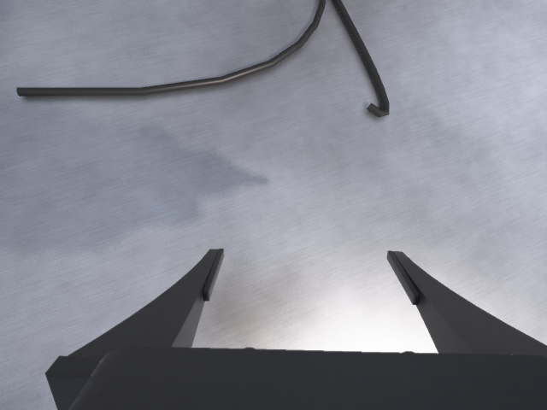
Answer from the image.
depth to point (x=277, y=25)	26.0 cm.
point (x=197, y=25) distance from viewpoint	25.0 cm.
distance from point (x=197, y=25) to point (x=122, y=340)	23.8 cm.
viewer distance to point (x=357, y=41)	26.1 cm.
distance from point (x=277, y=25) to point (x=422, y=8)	13.1 cm.
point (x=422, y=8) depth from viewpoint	28.3 cm.
